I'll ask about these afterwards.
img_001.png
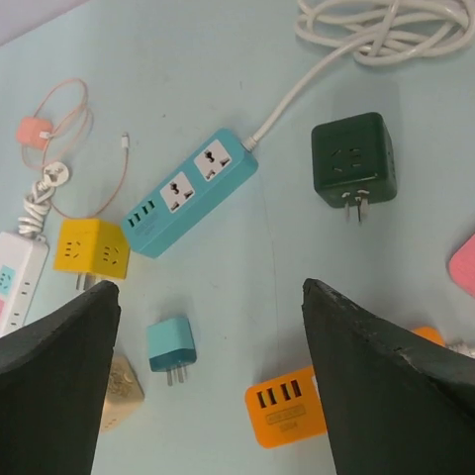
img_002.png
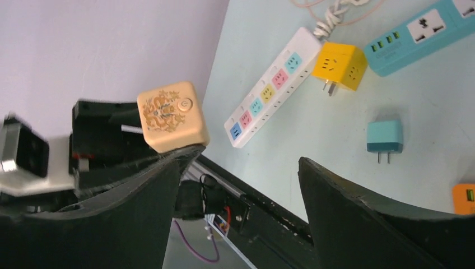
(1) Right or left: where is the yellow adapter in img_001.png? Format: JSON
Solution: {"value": "left"}
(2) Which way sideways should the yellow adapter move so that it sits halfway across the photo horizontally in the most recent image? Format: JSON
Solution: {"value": "left"}
